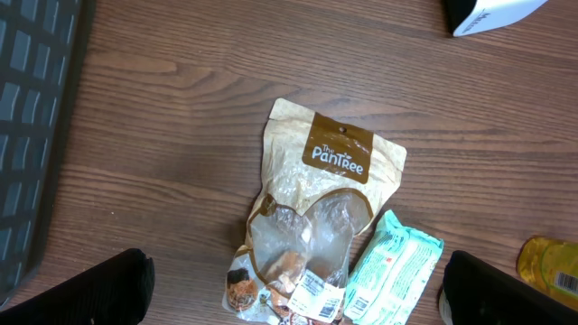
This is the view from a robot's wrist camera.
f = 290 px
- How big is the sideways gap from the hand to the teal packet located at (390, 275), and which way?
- Right by 10.4 cm
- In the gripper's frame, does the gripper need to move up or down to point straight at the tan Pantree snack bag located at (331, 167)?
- Down
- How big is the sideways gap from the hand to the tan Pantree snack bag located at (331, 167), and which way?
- Right by 4.1 cm
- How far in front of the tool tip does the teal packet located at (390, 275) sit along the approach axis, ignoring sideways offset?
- 15.0 cm
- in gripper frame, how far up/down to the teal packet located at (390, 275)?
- Down by 16.6 cm
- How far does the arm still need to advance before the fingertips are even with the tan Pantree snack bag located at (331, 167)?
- 18.4 cm
